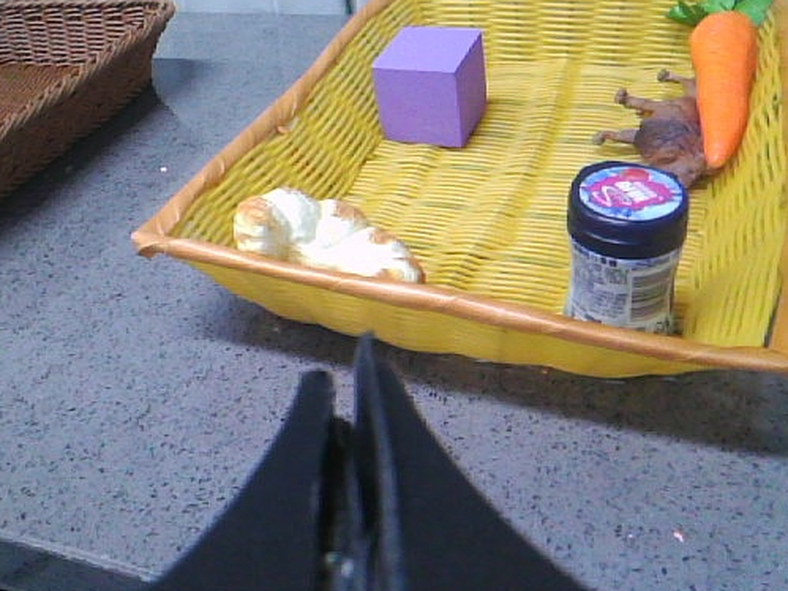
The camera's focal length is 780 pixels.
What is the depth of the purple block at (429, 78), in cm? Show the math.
Actual span ≈ 8.2 cm
Edge pixels: (429, 27), (429, 143)
Apparent span = 143 − 27 = 116 px
Distance = focal length × actual span / apparent span = 780 × 8.2 / 116 = 55.1 cm
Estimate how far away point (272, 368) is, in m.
0.386
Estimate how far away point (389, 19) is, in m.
0.604
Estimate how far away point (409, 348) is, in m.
0.373
